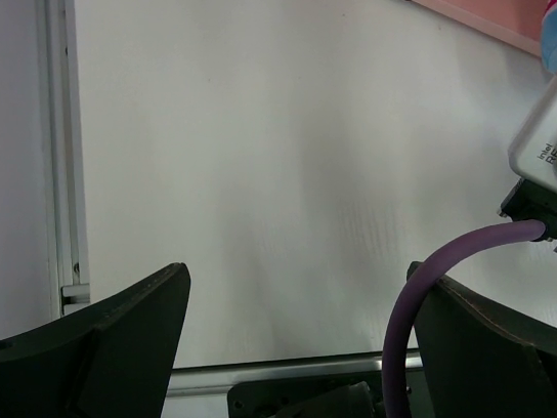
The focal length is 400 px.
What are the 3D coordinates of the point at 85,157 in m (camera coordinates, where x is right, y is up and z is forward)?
(-0.188, 0.050, 0.397)

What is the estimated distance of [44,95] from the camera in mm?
444

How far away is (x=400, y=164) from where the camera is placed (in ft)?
1.119

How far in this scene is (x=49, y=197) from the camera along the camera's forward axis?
428 mm

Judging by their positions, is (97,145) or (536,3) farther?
(97,145)

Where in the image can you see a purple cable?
(421,281)

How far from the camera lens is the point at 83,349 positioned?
7.9cm

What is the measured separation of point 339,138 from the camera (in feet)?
1.159

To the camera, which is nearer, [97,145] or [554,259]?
[554,259]

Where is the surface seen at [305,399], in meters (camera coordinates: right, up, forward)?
(0.023, -0.159, 0.329)

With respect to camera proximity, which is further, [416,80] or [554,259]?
[416,80]

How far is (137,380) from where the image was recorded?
104 mm

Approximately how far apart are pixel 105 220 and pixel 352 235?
232 millimetres

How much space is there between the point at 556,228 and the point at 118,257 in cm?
34.7

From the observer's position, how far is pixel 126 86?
39.8cm

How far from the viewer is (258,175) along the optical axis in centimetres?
36.3

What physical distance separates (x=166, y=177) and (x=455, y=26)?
292mm
